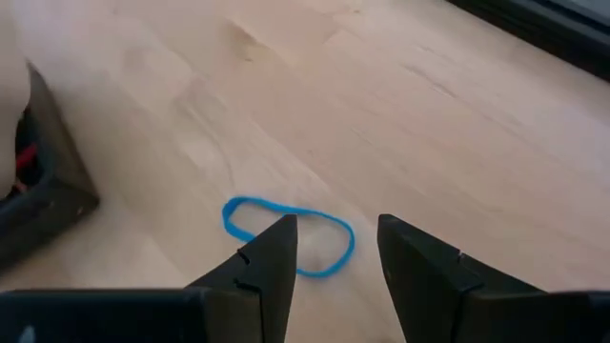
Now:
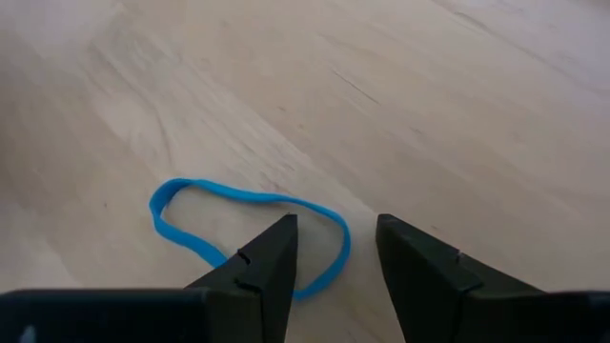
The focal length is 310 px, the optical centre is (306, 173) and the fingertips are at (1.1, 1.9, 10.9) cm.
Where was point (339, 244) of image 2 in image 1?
[346, 243]
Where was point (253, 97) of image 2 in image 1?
[289, 141]
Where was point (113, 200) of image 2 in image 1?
[195, 210]
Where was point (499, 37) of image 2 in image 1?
[470, 106]
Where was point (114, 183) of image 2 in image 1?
[196, 198]
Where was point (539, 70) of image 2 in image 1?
[500, 133]
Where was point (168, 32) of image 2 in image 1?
[230, 93]
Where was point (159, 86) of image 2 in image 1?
[224, 131]
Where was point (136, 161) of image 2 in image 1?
[210, 183]
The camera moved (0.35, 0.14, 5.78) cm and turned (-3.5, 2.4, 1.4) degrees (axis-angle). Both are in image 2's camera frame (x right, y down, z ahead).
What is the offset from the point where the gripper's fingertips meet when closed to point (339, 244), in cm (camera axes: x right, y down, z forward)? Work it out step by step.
Same point in image 1: (346, 243)
Lens distortion: small
Without the rotation = (346, 243) rotated by (3.5, -2.4, -1.4) degrees = (334, 222)
Shift in y = 222 - 244 = -22 px
Pixels from centre = 222 - 173 = 49 px
Depth = (focal length × move down - pixels from centre × move ahead) / shift = (310 × 0.14 - 49 × 5.78) / (-22) = (43.4 - 283.22) / (-22) = -239.82 / (-22) = 10.9 cm
Right of the camera = (x - centre x) × depth / focal length = (339 - 306) × 10.9 / 310 = 1.2 cm
Down from the camera = (y - centre y) × depth / focal length = (244 - 173) × 10.9 / 310 = 2.5 cm
From the fingertips = (right, down, depth) - fingertips = (1.2, 2.5, 10.9) - (1.1, 1.9, 10.9) = (0.1, 0.6, 0.0) cm
Would the fingertips close on that exact spot? yes
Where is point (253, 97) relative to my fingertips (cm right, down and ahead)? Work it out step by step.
Same point in image 1: (289, 141)
Lens distortion: small
Without the rotation = (289, 141) rotated by (3.5, -2.4, -1.4) degrees = (275, 122)
Shift in y = 122 - 97 = 25 px
Pixels from centre = 122 - 173 = -51 px
Depth = (focal length × move down - pixels from centre × move ahead) / shift = (310 × 0.14 - (-51) × 5.78) / 25 = (43.4 - (-294.78)) / 25 = 338.18 / 25 = 13.5 cm
Right of the camera = (x - centre x) × depth / focal length = (253 - 306) × 13.5 / 310 = -2.3 cm
Down from the camera = (y - centre y) × depth / focal length = (97 - 173) × 13.5 / 310 = -3.3 cm
From the fingertips = (right, down, depth) - fingertips = (-2.3, -3.3, 13.5) - (1.1, 1.9, 10.9) = (-3.4, -5.2, 2.6) cm
Would the fingertips close on that exact spot? no
